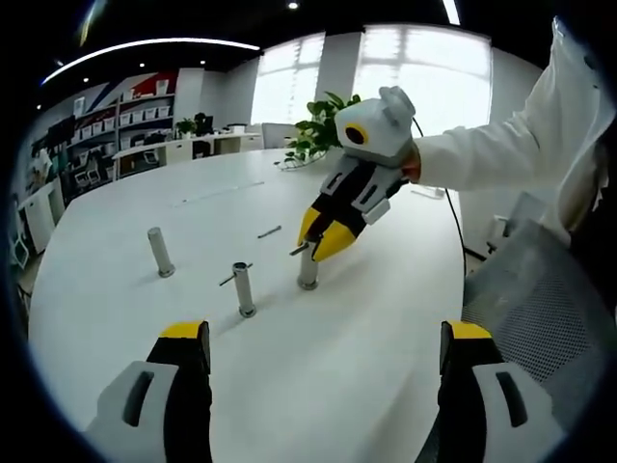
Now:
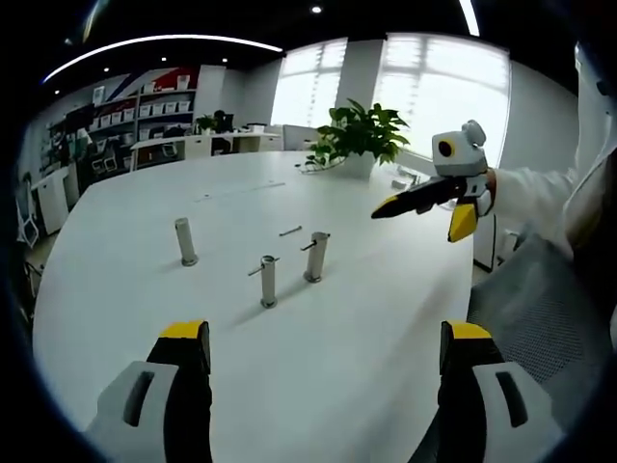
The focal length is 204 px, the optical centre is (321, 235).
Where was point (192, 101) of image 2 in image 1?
[171, 106]
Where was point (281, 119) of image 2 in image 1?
[260, 117]
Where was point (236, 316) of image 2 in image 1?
[215, 328]
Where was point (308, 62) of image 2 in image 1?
[286, 58]
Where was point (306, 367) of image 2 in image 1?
[290, 378]
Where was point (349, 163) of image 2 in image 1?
[330, 157]
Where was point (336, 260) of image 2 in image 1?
hidden
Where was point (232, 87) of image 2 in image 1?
[212, 88]
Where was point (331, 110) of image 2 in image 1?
[309, 104]
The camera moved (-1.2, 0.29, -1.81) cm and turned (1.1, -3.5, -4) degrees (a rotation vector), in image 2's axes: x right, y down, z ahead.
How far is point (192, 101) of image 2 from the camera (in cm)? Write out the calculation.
Same point in image 1: (171, 106)
Lens distortion: too large to triangulate
Estimated depth ≈ 341.1 cm
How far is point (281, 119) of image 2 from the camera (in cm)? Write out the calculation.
Same point in image 1: (260, 117)
Lens distortion: too large to triangulate
Estimated depth ≈ 365.2 cm
